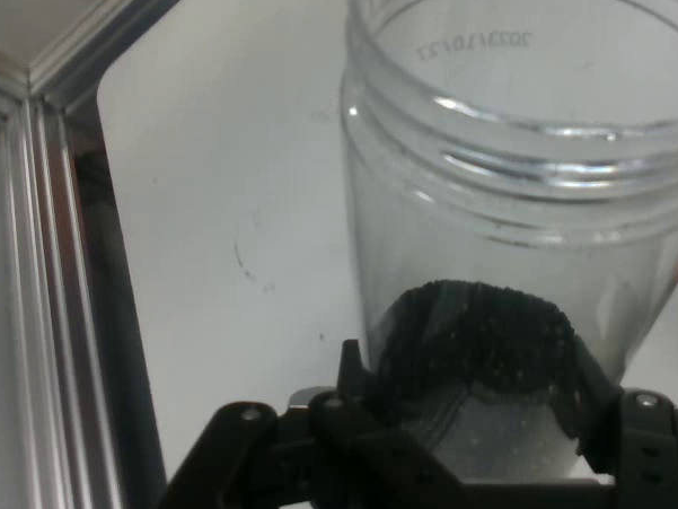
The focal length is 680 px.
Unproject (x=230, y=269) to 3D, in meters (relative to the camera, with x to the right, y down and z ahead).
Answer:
(-0.077, 0.010, 0.488)

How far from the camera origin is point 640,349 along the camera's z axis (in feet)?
1.044

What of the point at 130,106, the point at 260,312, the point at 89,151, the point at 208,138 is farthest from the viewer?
the point at 89,151

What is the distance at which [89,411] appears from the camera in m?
0.609

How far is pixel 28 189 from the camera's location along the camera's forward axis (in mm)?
749

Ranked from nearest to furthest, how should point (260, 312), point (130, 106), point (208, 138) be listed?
1. point (260, 312)
2. point (208, 138)
3. point (130, 106)

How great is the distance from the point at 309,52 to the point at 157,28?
0.686ft

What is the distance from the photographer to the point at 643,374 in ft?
1.026

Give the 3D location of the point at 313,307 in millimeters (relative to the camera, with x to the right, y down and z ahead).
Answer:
(-17, 34, 434)

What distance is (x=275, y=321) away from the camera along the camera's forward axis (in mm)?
448

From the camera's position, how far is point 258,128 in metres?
0.523

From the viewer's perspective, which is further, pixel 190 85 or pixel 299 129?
pixel 190 85

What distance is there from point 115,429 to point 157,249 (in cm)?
18.2

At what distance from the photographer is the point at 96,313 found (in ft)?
2.302

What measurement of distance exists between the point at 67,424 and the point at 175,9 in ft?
1.268

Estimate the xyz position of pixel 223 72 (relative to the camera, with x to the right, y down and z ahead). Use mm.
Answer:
(-96, -152, 571)

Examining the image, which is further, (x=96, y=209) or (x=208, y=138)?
(x=96, y=209)

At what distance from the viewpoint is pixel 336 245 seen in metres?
0.441

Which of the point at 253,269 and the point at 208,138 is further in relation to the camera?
the point at 208,138

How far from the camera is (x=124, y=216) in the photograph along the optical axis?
1.904ft

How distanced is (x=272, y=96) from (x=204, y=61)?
0.103 m

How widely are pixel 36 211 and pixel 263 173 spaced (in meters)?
0.349

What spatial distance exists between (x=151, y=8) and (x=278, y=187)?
0.413 meters
